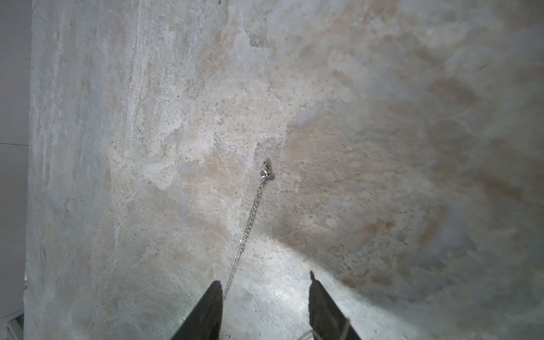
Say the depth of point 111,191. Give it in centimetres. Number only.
20.5
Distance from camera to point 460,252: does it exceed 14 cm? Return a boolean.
false
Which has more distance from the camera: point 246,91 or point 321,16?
point 246,91
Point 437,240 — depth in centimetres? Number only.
8.7
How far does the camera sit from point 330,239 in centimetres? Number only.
10.7
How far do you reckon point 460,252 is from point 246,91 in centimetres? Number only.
13.5
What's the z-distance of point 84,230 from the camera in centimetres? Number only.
23.7
